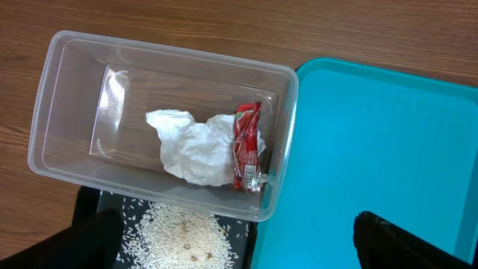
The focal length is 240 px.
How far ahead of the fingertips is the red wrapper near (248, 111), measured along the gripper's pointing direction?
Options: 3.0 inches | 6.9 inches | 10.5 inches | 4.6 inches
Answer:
10.5 inches
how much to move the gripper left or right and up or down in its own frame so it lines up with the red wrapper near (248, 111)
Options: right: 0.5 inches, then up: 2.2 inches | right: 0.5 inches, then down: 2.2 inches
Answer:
right: 0.5 inches, then down: 2.2 inches
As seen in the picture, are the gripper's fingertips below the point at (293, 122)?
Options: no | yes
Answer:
yes
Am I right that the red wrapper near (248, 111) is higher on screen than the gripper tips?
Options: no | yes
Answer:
yes
